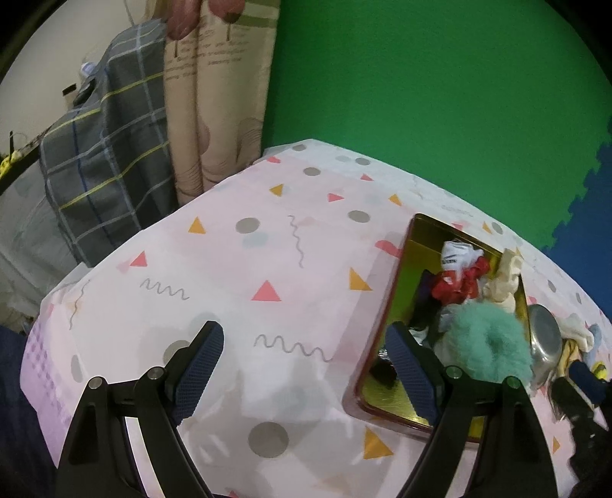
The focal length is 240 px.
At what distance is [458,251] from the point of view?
19.5 centimetres

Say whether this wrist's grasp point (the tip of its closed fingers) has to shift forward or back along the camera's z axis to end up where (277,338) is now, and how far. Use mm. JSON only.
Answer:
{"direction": "forward", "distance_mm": 70}

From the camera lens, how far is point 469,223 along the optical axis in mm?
345

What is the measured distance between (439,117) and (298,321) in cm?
44.6

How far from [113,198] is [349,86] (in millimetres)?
631

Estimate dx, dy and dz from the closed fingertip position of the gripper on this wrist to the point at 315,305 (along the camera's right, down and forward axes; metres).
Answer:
(0.011, 0.010, 0.096)

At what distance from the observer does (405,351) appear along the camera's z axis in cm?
8.9

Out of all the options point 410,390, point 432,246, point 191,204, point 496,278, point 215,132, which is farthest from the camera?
point 215,132

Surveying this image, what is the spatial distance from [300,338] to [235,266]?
4.23 inches

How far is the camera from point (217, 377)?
17.1cm

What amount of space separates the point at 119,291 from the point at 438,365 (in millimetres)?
302

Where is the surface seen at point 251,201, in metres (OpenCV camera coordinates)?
(-0.078, -0.084, 0.332)

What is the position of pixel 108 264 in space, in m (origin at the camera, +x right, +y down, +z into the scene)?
(-0.261, 0.006, 0.233)

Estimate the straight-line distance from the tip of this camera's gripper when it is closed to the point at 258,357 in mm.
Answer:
85

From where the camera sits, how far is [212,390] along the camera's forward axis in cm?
16.4

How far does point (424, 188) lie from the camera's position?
0.404 metres

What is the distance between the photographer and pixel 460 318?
156 mm

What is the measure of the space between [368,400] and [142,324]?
227 millimetres

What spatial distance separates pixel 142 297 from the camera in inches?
8.34

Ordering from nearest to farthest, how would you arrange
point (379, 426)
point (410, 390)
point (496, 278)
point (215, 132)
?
point (410, 390), point (379, 426), point (496, 278), point (215, 132)

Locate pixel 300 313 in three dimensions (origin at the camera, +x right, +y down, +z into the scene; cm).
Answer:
(-0.5, 5.1, 22.0)

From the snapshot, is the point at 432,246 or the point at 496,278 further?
the point at 432,246

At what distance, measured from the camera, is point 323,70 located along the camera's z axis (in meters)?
0.407

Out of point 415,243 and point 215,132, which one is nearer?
point 415,243

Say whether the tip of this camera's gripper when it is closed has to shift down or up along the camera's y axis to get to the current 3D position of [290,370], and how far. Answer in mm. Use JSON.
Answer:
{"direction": "down", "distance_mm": 59}

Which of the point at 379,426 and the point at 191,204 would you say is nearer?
the point at 379,426

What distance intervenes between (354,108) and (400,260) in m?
0.395
